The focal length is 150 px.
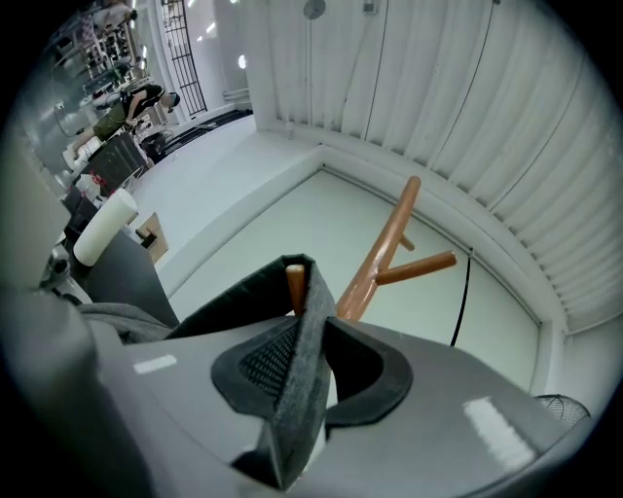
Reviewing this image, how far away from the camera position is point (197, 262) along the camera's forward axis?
34.71 inches

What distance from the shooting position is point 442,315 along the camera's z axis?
739mm

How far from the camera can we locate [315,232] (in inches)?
41.35

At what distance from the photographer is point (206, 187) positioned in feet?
3.45

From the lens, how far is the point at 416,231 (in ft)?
3.56

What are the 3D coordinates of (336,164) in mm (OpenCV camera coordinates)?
(236, -828, 1394)

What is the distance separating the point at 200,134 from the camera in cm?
277.5

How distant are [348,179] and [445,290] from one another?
127.5cm

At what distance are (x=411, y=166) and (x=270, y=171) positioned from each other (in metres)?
1.25

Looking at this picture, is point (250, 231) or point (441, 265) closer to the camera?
point (441, 265)

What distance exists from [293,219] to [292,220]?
0.01 meters

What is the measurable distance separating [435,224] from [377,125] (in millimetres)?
1068

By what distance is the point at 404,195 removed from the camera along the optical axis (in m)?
0.27

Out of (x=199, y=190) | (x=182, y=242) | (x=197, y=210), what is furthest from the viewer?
(x=199, y=190)

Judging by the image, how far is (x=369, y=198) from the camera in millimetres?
1256

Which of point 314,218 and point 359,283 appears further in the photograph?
point 314,218

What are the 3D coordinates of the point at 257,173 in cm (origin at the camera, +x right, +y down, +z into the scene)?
(-46.8, -60.1, 111.8)

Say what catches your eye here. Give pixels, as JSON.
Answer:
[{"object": "strap", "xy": [304, 340]}]
